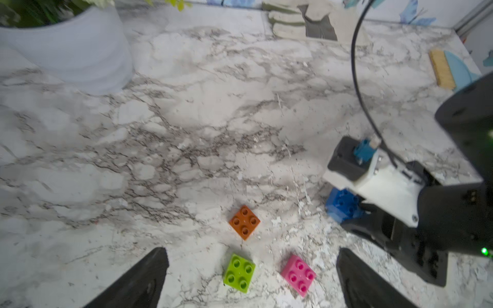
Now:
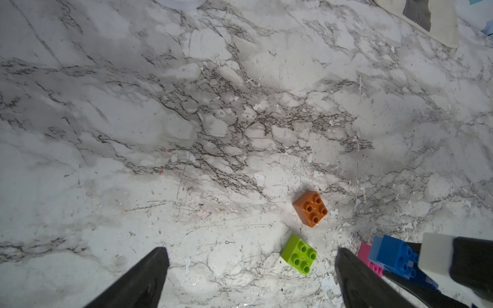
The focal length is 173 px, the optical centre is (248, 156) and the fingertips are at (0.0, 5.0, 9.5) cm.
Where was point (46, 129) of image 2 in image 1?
[2, 209]
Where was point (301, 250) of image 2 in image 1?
[235, 266]
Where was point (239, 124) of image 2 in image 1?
[166, 164]
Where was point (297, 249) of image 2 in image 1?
[232, 265]
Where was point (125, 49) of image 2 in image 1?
[66, 133]
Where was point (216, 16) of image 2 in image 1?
[138, 89]
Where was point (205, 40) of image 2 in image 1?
[130, 109]
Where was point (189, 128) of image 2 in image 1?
[120, 178]
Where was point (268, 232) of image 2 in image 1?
[206, 256]
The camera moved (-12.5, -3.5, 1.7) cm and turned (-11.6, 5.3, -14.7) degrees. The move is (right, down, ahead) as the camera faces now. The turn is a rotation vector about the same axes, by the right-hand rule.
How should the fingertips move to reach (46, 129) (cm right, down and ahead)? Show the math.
In image 1: (2, 209)
Lens distortion: small
Corrected for the turn = (2, 209) rotated by (11.6, -5.3, 14.7) degrees = (-54, 103)
Disparity in x = -54 − 46 = -100 px
Pixels from centre = -54 − 248 = -302 px
Depth = (focal length × move right − pixels from centre × move ahead) / disparity = (173 × (-12.5) − (-302) × 1.7) / (-100) = (-2162.5 − (-513.4)) / (-100) = -1649.1 / (-100) = 16.5 cm
Right of the camera ≈ -19.4 cm
Down from the camera ≈ -2.5 cm
From the fingertips = (right, down, depth) − fingertips = (-19.4, -2.5, 16.5) − (0.0, 5.0, 9.5) = (-19.4, -7.5, 7.0) cm
Would closing now pinch that exact spot? no
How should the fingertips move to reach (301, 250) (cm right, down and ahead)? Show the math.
In image 1: (235, 266)
Lens distortion: small
Corrected for the turn = (235, 266) rotated by (11.6, -5.3, 14.7) degrees = (200, 216)
Disparity in x = 200 − 301 = -101 px
Pixels from centre = 200 − 248 = -48 px
Depth = (focal length × move right − pixels from centre × move ahead) / disparity = (173 × (-12.5) − (-48) × 1.7) / (-101) = (-2162.5 − (-81.6)) / (-101) = -2080.9 / (-101) = 20.6 cm
Right of the camera ≈ 6.3 cm
Down from the camera ≈ 10.5 cm
From the fingertips = (right, down, depth) − fingertips = (6.3, 10.5, 20.6) − (0.0, 5.0, 9.5) = (6.3, 5.5, 11.1) cm
Would closing now pinch that exact spot? no
